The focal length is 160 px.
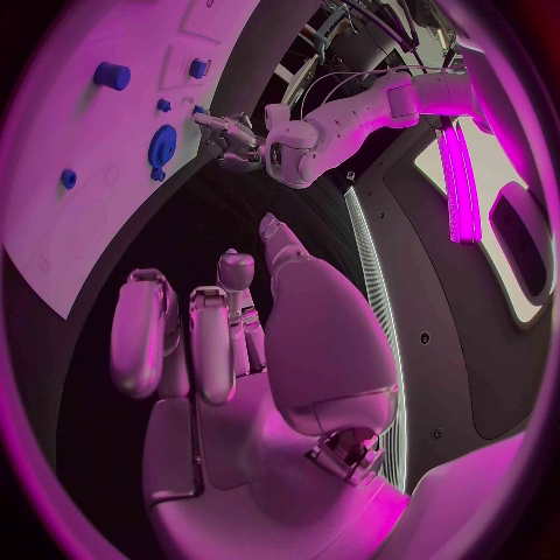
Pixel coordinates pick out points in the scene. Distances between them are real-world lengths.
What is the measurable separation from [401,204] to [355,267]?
3.088 ft

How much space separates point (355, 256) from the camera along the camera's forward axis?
1.84 m

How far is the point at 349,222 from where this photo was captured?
7.287 ft

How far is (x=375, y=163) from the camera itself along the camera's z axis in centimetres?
214.5

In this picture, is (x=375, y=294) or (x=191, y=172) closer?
(x=191, y=172)

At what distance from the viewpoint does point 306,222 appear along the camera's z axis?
141.5 centimetres

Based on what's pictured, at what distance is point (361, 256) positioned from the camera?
1.94 metres

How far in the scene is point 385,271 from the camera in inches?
60.44

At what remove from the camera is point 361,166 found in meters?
2.34

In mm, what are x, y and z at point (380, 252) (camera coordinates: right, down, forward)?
(1289, -271, 1667)

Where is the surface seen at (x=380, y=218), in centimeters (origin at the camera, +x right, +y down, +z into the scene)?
(142.8, -66.9, 179.7)

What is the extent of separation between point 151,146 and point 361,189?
9.699 feet

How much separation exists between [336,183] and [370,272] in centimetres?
163.8

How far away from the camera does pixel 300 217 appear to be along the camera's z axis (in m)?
1.38

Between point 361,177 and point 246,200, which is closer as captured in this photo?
point 246,200

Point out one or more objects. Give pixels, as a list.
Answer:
- board (70, 233)

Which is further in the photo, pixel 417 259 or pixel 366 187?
pixel 366 187

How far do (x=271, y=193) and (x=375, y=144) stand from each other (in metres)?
2.29
